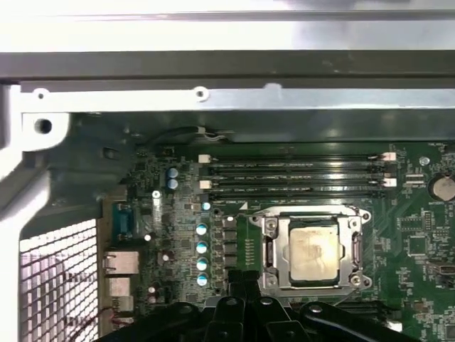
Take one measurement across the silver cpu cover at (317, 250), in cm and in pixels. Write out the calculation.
Real size: about 8.2 cm
Endpoints: (263, 251), (361, 250)
Apparent size = sqrt((361 - 263)^2 + (251 - 250)^2) = 98 px
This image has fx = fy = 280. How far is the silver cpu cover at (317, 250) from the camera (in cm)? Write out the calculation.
Distance from the camera = focal length * real size / apparent size = 280 * 8.2 / 98 = 23.4 cm
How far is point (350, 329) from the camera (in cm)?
9.5
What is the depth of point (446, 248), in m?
0.239
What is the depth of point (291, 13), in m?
0.264
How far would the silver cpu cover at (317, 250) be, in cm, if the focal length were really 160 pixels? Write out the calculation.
Distance from the camera = focal length * real size / apparent size = 160 * 8.2 / 98 = 13.4 cm
